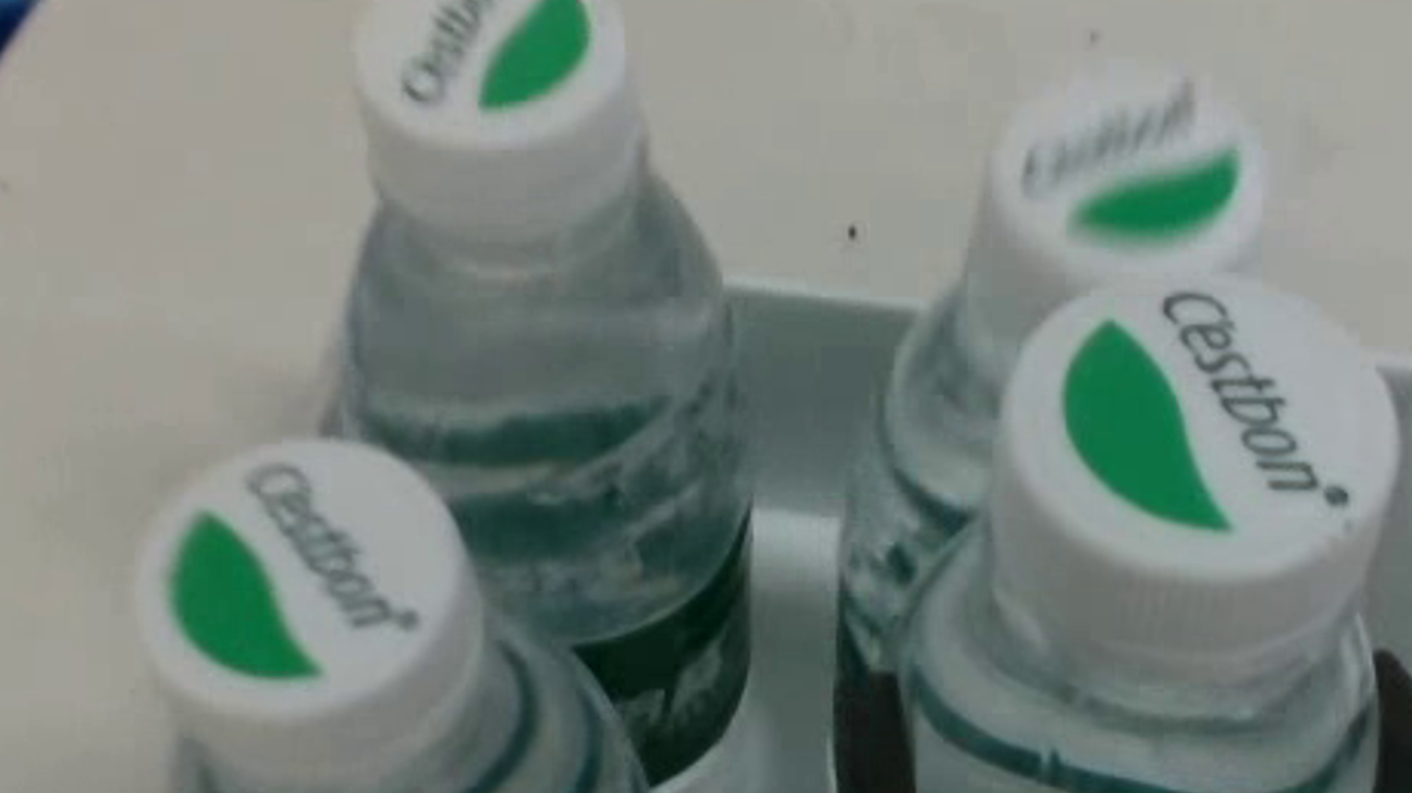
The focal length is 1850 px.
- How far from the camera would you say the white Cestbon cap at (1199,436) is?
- The white Cestbon cap at (1199,436) sits about 6.2 in away.
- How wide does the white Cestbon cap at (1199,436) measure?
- It measures about 1.2 in.
